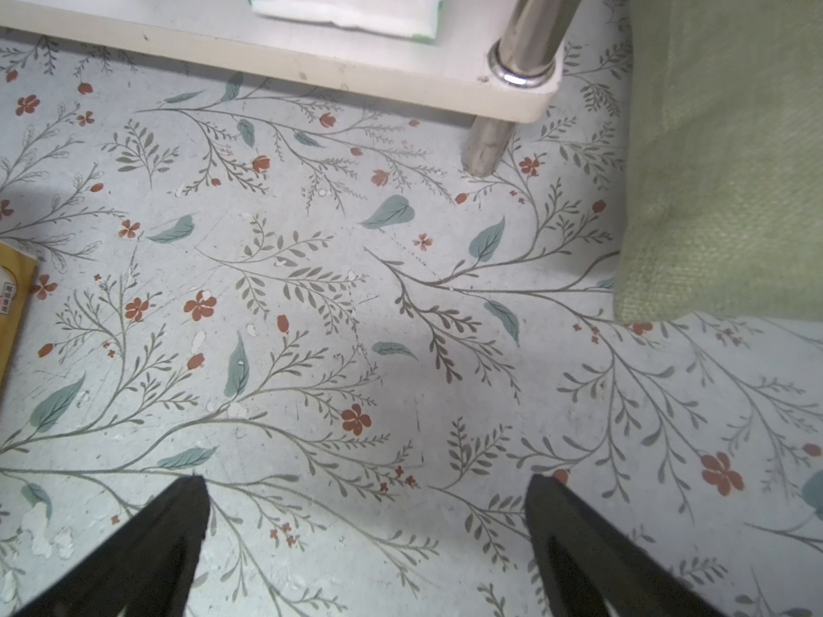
the chrome leg at column 491, row 131 left/right of gripper ... Right
remaining stroke from the gripper tips to the floral table cover at column 317, row 320 ... 108 millimeters
the pillow at column 746, row 236 sideways distance from gripper ... 124 millimeters right
forward end effector travel left to the pillow at column 746, row 236 ... 49 millimeters
the floral table cover at column 317, row 320 left/right of gripper ... Left
